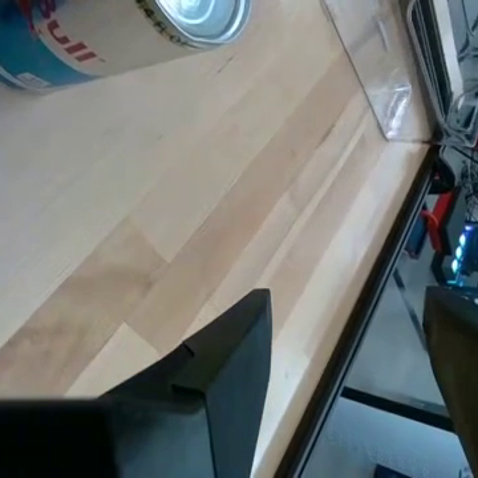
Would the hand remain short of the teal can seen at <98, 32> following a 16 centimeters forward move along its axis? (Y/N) N
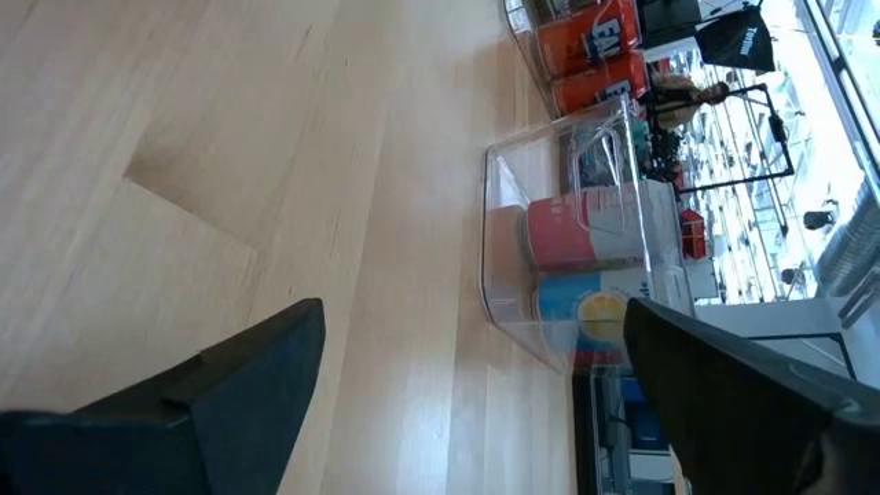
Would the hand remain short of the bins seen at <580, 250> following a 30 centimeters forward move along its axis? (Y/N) N
